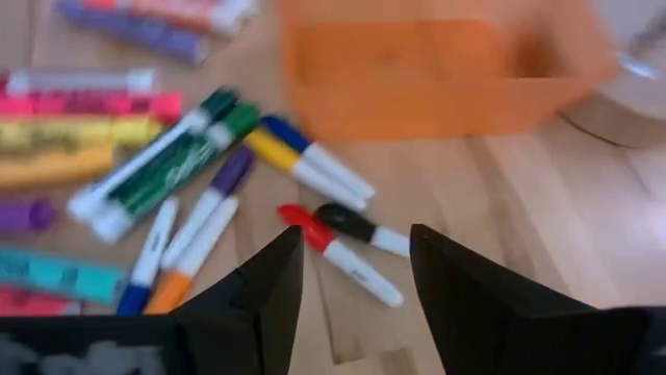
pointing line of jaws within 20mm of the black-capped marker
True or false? false
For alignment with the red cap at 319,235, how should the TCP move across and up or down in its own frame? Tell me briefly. It's 18mm to the left and 41mm down.
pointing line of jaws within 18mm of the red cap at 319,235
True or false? false
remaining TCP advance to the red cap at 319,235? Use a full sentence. The red cap at 319,235 lies ahead of the gripper tips, along the gripper axis, by 82mm.
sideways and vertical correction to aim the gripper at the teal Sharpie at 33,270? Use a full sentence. Along its own axes, the gripper should go toward the teal Sharpie at 33,270 by 167mm to the left and 47mm down.
